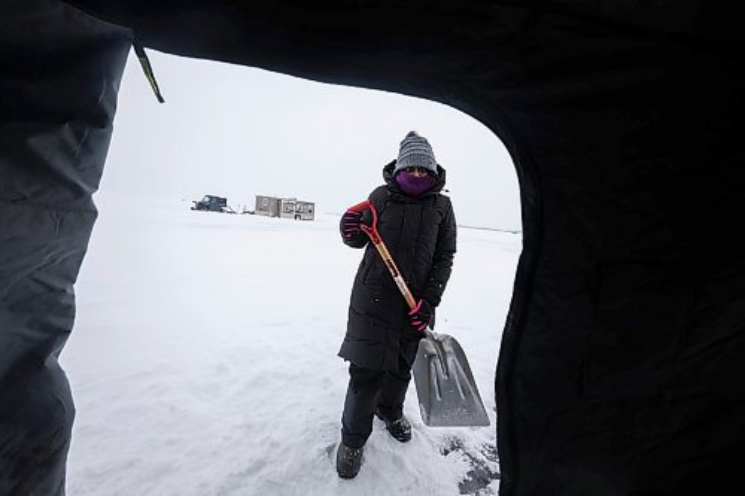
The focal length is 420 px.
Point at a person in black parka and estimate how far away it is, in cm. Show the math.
Pixel: (382, 298)
Opposite edges: (355, 474), (423, 137)
Size in the image = √((423 - 355)² + (474 - 137)²) = 344 px
Physical size ≈ 155.6 cm
Depth = focal length × physical size / size in the image = 420 × 155.6 / 344 = 190.0 cm
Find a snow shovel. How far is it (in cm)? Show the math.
Pixel: (434, 361)
Opposite edges: (362, 203), (467, 426)
Size in the image = √((467 - 362)² + (426 - 203)²) = 246 px
Physical size ≈ 131.4 cm
Depth = focal length × physical size / size in the image = 420 × 131.4 / 246 = 224.3 cm
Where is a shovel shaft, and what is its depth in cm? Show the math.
Pixel: (383, 250)
Opposite edges: (359, 203), (413, 309)
Size in the image = √((413 - 359)² + (309 - 203)²) = 119 px
Physical size ≈ 54.8 cm
Depth = focal length × physical size / size in the image = 420 × 54.8 / 119 = 193.4 cm
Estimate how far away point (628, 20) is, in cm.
82.3
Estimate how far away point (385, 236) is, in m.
1.917
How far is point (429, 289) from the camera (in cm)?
194.5
